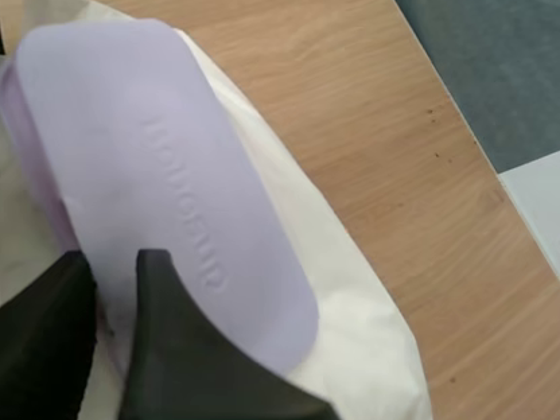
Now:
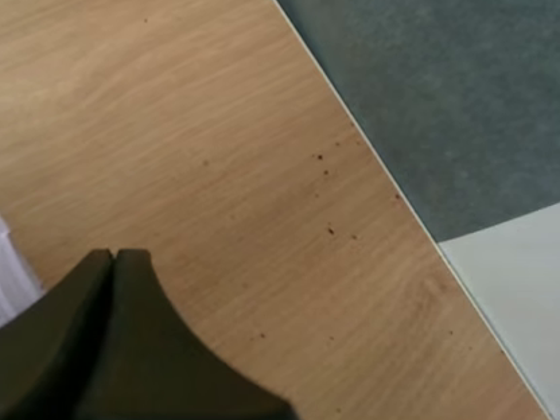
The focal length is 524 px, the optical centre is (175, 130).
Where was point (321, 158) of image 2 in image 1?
[431, 112]
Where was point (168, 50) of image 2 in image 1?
[343, 35]
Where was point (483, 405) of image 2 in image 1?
[524, 268]
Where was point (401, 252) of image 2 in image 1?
[477, 174]
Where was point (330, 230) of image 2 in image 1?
[436, 154]
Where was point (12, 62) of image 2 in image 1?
[258, 28]
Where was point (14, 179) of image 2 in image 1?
[263, 94]
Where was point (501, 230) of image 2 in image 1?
[542, 162]
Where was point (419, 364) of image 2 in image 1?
[487, 238]
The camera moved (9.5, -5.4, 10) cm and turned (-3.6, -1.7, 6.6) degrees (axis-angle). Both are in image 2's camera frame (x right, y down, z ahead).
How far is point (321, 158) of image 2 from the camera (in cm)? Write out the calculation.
Same point in image 1: (431, 112)
Lens distortion: small
Without the rotation = (431, 112) rotated by (3.6, 1.7, -6.6) degrees = (446, 48)
Disparity in x = 446 − 321 = 125 px
Pixels from centre = 446 − 175 = 271 px
Depth = (focal length × move right − pixels from centre × move ahead) / disparity = (524 × 9.5 − 271 × 10) / 125 = (4978 − 2710) / 125 = 2268 / 125 = 18.1 cm
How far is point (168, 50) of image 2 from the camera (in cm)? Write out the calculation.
Same point in image 1: (343, 35)
Lens distortion: small
Without the rotation = (343, 35) rotated by (3.6, 1.7, -6.6) degrees = (349, -21)
Disparity in x = 349 − 168 = 181 px
Pixels from centre = 349 − 175 = 174 px
Depth = (focal length × move right − pixels from centre × move ahead) / disparity = (524 × 9.5 − 174 × 10) / 181 = (4978 − 1740) / 181 = 3238 / 181 = 17.9 cm
